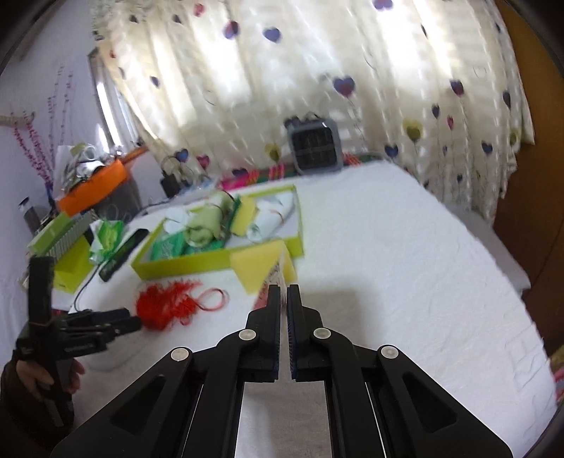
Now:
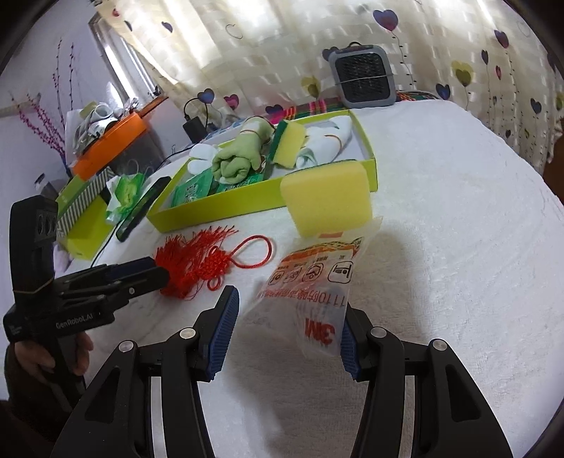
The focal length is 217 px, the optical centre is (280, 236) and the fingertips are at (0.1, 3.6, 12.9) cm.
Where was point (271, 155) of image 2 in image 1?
[229, 225]
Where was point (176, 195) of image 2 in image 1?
[154, 250]
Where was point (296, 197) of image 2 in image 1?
[240, 267]
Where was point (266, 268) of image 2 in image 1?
[221, 311]
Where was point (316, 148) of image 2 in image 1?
[261, 223]
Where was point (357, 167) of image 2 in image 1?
[281, 245]
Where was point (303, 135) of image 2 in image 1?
[254, 209]
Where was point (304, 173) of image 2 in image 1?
[245, 251]
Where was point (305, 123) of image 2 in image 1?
[257, 197]
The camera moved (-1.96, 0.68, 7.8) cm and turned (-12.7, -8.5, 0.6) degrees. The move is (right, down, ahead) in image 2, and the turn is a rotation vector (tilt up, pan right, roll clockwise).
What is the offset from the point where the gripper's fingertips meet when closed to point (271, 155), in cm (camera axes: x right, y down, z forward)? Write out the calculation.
Same point in image 1: (229, 225)
Lens distortion: too large to triangulate
Estimated depth: about 22.7 cm
Right of the camera: about -1.0 cm
Down from the camera: about -8.9 cm
Offset = (right, down, depth) - fingertips = (-1.0, -8.9, 22.7) - (0.1, 3.6, 12.9) = (-1.1, -12.5, 9.8) cm
Between the fingers? no
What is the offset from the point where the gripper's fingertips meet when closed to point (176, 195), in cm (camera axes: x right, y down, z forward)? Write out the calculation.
Same point in image 1: (154, 250)
Lens distortion: too large to triangulate
Estimated depth: about 28.3 cm
Right of the camera: about -15.0 cm
Down from the camera: about -5.8 cm
Offset = (right, down, depth) - fingertips = (-15.0, -5.8, 28.3) - (0.1, 3.6, 12.9) = (-15.1, -9.4, 15.4) cm
Between the fingers? no
